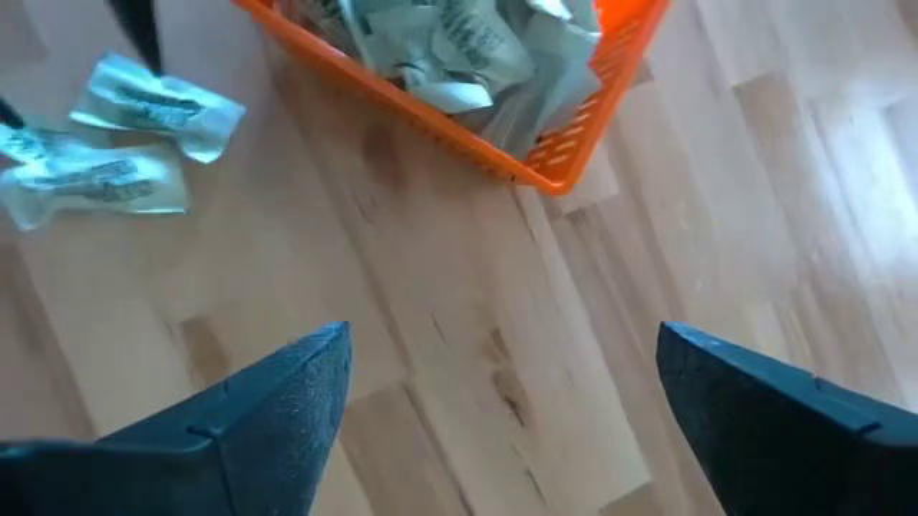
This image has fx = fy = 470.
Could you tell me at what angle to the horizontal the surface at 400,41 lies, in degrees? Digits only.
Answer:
14
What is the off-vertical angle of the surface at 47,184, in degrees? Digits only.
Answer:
53
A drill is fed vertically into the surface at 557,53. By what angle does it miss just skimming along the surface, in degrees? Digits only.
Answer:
58
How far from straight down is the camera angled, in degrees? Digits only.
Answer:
11
